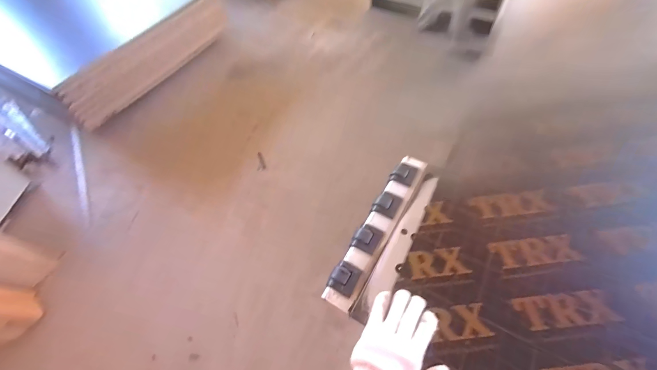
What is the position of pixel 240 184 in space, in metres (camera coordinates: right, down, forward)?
(-0.574, -0.001, 1.856)

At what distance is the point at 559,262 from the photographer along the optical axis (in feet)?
1.80

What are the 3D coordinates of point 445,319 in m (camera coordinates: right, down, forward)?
(0.202, 0.232, 0.491)

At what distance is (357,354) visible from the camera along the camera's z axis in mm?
453

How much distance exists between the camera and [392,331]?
465 mm

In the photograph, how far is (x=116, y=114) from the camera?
7.180 feet

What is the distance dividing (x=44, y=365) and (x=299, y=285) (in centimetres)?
134.1

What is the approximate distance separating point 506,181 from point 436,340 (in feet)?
1.32

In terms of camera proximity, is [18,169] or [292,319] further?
[18,169]

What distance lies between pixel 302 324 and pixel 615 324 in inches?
45.67

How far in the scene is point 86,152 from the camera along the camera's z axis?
2.02 meters

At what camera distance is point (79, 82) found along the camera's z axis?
6.211ft

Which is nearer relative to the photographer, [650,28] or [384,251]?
[384,251]

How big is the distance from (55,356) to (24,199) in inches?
44.20

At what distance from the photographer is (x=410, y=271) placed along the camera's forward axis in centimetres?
54.4

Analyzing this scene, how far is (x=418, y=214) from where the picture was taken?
618 millimetres

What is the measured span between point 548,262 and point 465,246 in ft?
0.51

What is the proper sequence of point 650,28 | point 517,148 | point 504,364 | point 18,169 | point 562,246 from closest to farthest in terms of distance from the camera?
point 504,364, point 562,246, point 517,148, point 650,28, point 18,169

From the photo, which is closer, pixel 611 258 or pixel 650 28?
pixel 611 258

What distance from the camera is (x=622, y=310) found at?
0.49 metres

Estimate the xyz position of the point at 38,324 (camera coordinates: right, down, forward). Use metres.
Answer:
(-1.518, 0.729, 1.482)

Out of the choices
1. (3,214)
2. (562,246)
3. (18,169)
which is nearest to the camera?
(562,246)

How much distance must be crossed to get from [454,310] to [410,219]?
0.19 metres
